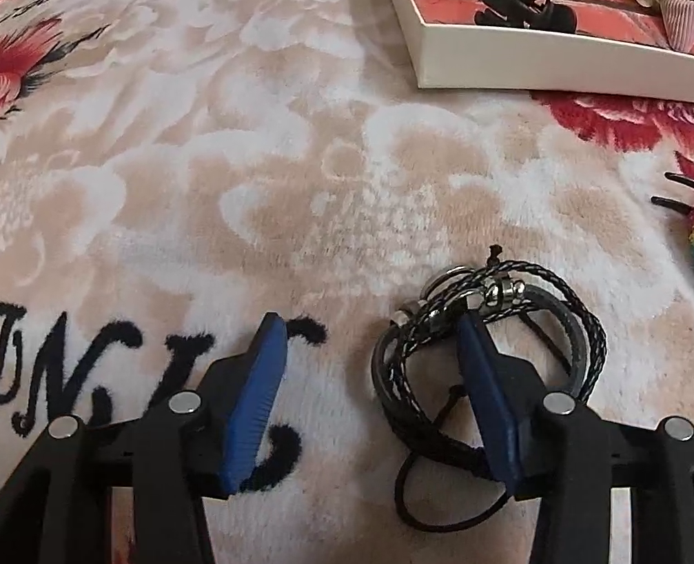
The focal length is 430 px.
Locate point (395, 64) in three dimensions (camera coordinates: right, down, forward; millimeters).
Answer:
(24, -110, 195)

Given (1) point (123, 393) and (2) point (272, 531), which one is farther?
(1) point (123, 393)

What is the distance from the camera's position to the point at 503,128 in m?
0.173

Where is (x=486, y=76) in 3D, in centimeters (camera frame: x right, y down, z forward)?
(6.5, -9.5, 17.5)

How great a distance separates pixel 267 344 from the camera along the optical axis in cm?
10.4

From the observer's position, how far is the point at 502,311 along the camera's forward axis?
124 millimetres

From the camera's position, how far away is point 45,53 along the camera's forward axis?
244mm

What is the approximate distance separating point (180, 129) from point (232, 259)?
82 millimetres

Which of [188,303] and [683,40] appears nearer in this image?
[188,303]

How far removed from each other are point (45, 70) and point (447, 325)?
1.048 ft

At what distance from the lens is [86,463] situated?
0.204 ft

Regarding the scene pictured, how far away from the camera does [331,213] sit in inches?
6.01

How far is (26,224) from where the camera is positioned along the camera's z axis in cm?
15.8

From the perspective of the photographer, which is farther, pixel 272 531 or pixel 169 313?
pixel 169 313

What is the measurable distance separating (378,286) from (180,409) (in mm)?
80

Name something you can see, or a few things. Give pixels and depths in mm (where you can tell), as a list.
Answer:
- braided bracelets (491, 329)
- tray (597, 74): 169 mm

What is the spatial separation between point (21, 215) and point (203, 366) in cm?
13.0

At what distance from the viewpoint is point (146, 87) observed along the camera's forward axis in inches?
7.97
